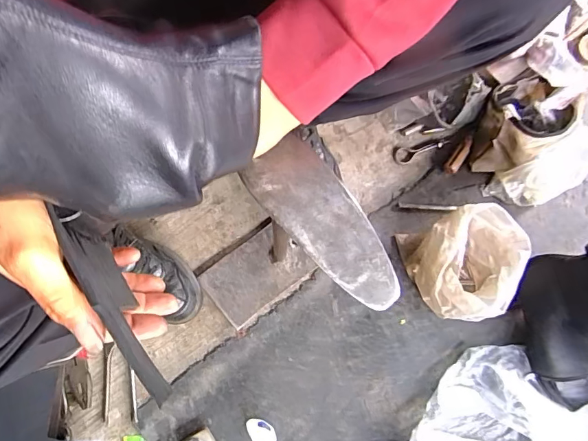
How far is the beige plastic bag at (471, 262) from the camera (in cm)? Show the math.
Opposite edges: (397, 247), (531, 247)
Real size ≈ 18.8 cm
Size in the image = 531 − 397 = 134 px
Focal length ≈ 420 px
Distance = focal length × real size ÷ size in the image = 420 × 18.8 ÷ 134 = 58.9 cm
